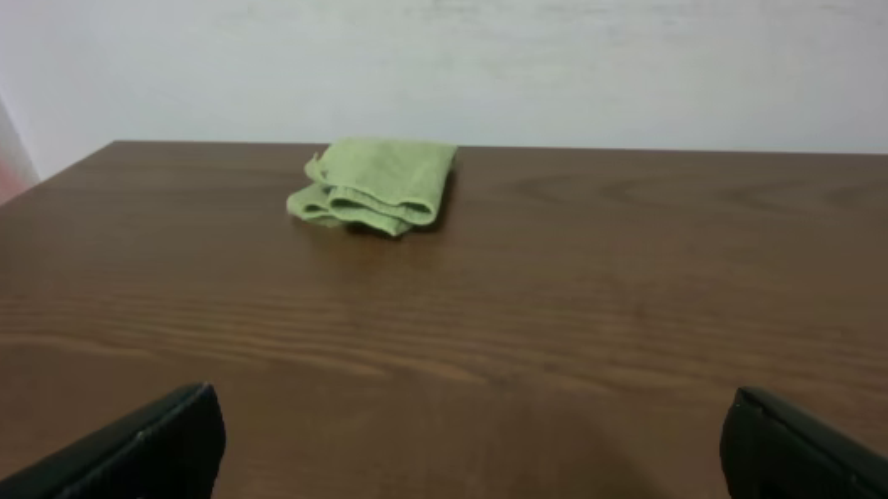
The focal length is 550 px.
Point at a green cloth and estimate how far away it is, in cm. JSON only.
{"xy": [374, 176], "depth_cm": 48.2}
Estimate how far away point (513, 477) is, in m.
0.271
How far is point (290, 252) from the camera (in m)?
0.458
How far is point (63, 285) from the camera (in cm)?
43.2
